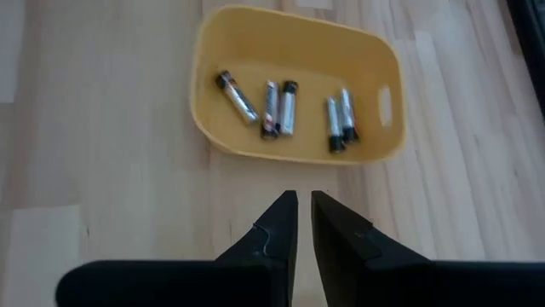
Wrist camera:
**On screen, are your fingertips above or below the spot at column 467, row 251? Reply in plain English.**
The fingertips appear above the spot at column 467, row 251 in the 2D image.

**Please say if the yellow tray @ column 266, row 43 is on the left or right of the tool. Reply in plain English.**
The lateral correction needed for the yellow tray @ column 266, row 43 is to the left.

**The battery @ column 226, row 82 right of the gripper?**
no

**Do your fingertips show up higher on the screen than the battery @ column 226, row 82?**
No.

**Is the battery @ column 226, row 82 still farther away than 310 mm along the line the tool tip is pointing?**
no

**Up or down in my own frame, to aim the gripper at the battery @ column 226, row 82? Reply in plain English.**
For pointing at the battery @ column 226, row 82, the required vertical shift in the gripper's frame is up.

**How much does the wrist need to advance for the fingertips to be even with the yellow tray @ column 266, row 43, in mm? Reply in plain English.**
The fingertips would come level with the yellow tray @ column 266, row 43 after a forward move of 153 mm.

